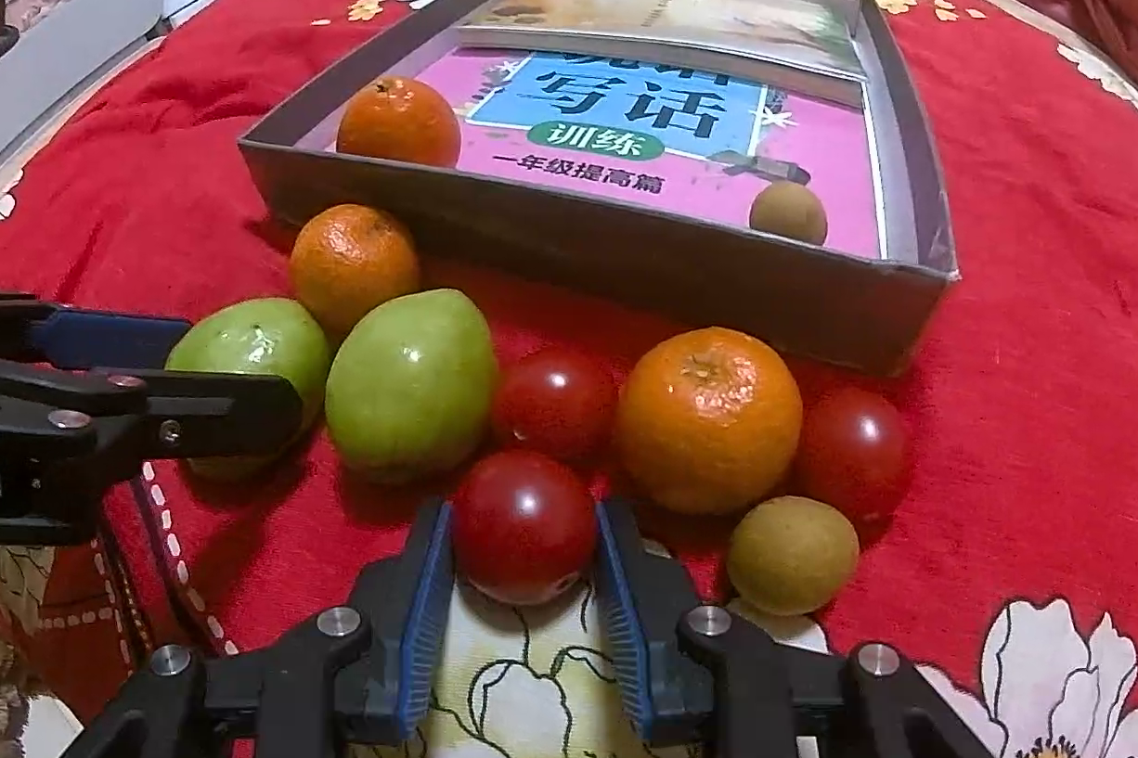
Operator: What's the 3D distance the red tomato at (x=524, y=526) to the yellow-green fruit at (x=793, y=551)? [meters] Tell me briefly.
Robot: They're about 0.053 metres apart.
Operator: To grasp the red tomato at (x=524, y=526), what opening width is needed? [meters] Tell me briefly.
Robot: I'd say 0.029 metres.
